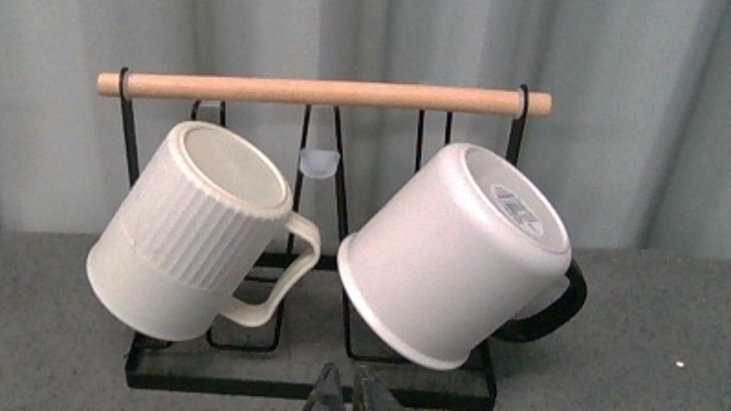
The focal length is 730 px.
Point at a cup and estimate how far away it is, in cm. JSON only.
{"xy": [209, 200], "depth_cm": 35.4}
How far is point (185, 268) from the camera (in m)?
0.374
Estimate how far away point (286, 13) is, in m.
0.495
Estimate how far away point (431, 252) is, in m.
0.353
